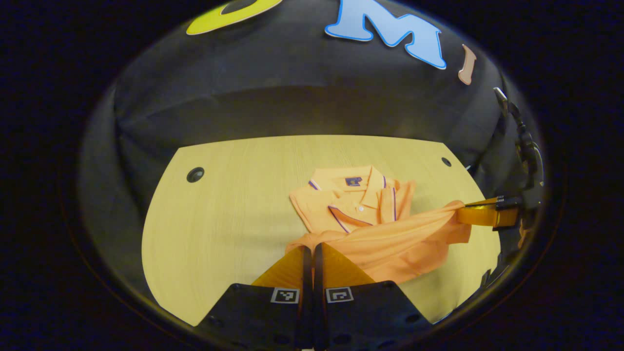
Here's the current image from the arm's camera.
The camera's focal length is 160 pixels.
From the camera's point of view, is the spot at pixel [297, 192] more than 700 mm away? No
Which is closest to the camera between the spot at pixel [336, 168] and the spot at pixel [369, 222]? The spot at pixel [369, 222]
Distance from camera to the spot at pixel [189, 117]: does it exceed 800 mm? No
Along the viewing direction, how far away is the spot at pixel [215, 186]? 347 mm
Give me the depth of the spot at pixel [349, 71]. 317 mm
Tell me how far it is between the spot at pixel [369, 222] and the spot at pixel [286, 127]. 385 mm
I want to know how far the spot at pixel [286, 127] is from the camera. 460 mm
